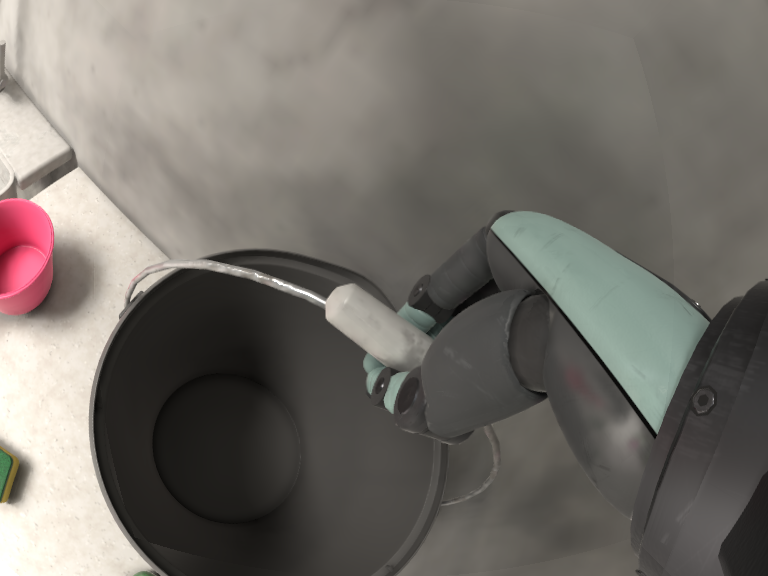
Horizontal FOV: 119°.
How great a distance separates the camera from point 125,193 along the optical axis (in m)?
0.448

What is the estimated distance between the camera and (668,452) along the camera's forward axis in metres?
0.036

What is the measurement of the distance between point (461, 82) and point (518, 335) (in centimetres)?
21.3

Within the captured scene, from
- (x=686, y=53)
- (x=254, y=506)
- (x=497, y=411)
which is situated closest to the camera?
(x=497, y=411)

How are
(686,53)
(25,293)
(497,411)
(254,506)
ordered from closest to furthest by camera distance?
(497,411) → (686,53) → (25,293) → (254,506)

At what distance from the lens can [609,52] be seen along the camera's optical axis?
16.9 centimetres

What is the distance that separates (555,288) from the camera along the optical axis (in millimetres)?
71

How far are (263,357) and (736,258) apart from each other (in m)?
0.505

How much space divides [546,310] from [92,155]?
2.092 ft

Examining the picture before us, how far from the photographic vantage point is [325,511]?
348mm

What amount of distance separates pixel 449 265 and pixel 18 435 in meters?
0.517

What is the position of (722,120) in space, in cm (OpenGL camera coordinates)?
(23.0, 11.4, -15.6)

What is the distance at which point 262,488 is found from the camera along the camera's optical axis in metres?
0.417

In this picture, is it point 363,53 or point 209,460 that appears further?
point 209,460

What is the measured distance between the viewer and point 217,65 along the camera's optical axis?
0.271 metres

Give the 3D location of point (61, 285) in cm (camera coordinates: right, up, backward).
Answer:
(-44.7, 0.3, -37.5)

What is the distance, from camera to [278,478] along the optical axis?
1.429 ft

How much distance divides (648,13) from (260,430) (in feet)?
1.909

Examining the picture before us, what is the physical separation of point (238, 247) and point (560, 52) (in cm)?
38.8

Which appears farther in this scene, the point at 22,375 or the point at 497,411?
the point at 22,375

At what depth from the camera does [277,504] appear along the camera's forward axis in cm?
41.7

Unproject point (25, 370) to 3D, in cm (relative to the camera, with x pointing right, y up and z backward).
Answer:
(-45.3, -10.4, -30.1)

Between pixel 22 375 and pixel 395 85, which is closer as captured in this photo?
pixel 395 85
